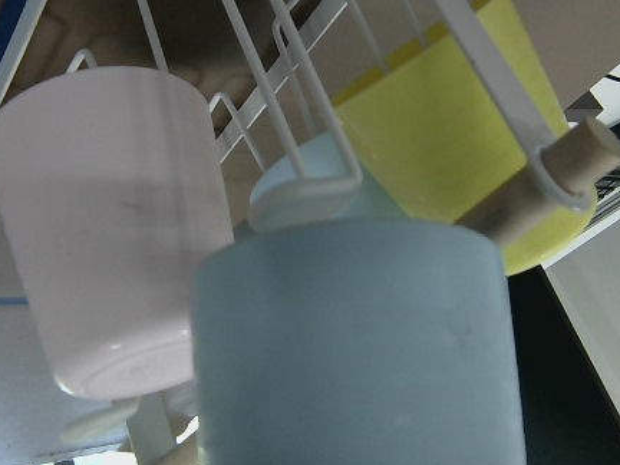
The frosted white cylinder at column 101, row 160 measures 2.5 in across.
